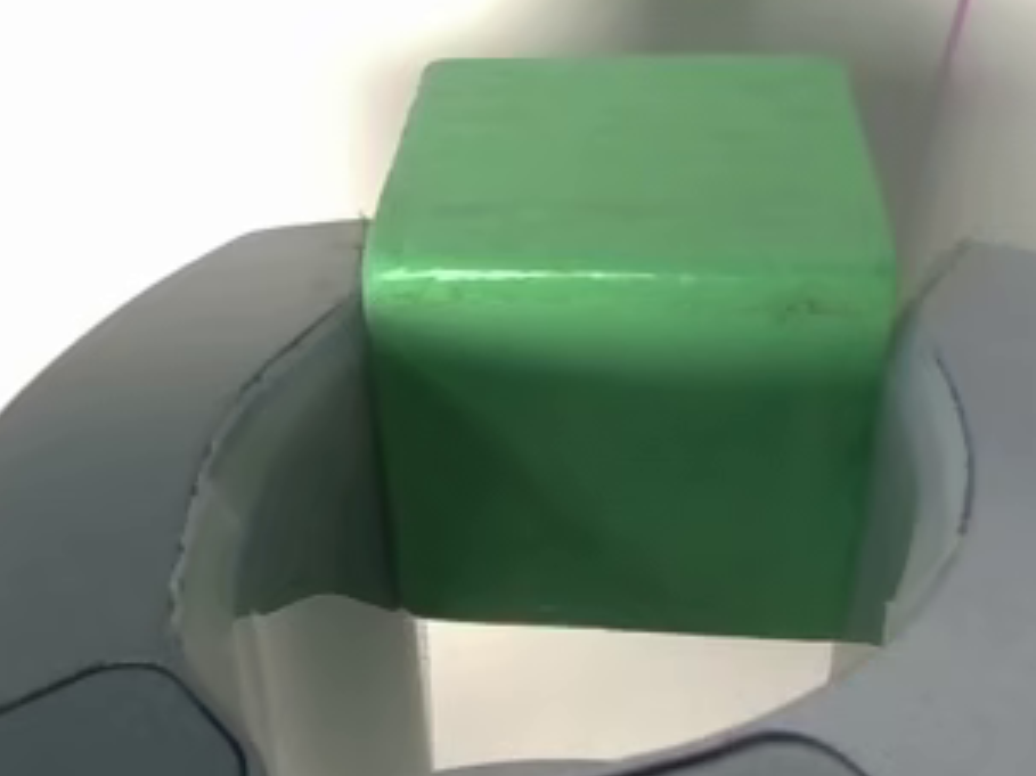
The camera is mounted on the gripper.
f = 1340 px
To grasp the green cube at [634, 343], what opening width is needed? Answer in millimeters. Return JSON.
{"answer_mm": 38}
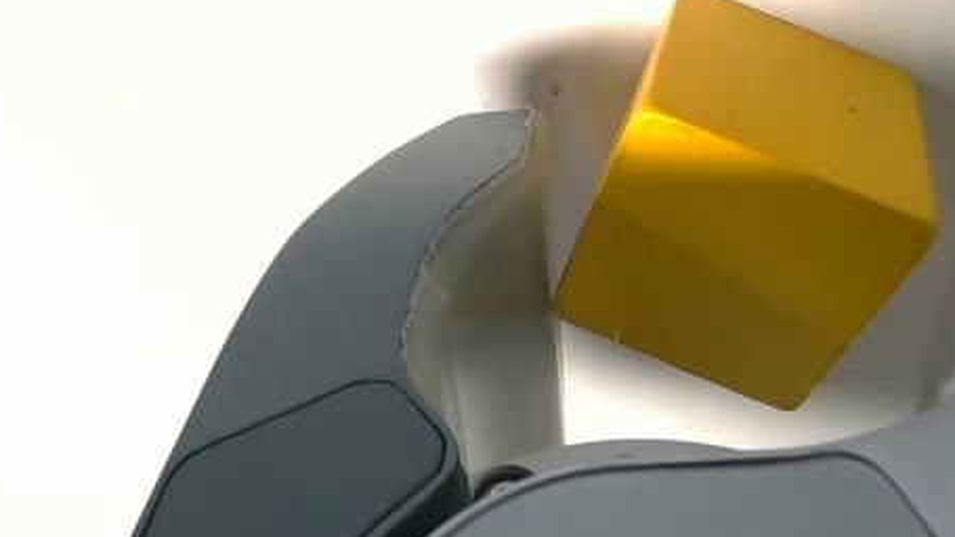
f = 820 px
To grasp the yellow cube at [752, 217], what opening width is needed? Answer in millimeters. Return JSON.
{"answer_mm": 39}
